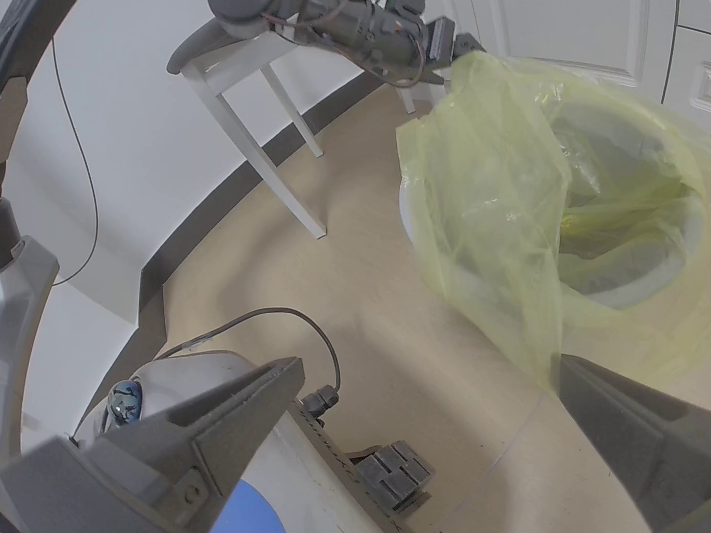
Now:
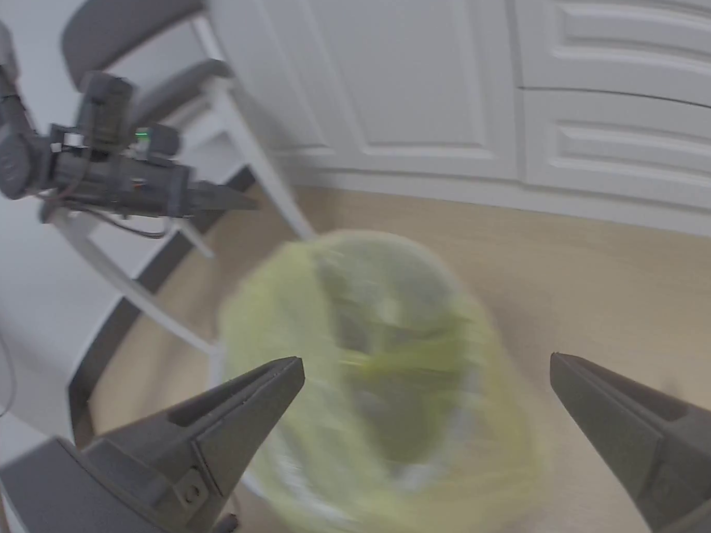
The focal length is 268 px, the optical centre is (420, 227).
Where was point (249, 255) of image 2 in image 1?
[364, 155]
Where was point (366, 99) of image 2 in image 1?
[520, 11]
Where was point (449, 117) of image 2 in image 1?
[604, 40]
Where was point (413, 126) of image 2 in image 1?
[563, 44]
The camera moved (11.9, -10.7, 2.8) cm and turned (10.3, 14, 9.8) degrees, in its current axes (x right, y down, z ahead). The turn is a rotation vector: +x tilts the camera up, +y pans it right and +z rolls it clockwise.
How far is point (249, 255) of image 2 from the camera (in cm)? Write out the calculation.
Same point in image 1: (364, 155)
Lens distortion: too large to triangulate
Depth by eye ≈ 66.7 cm
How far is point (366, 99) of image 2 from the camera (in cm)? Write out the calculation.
Same point in image 1: (520, 11)
Lens distortion: too large to triangulate
Depth by eye ≈ 49.6 cm
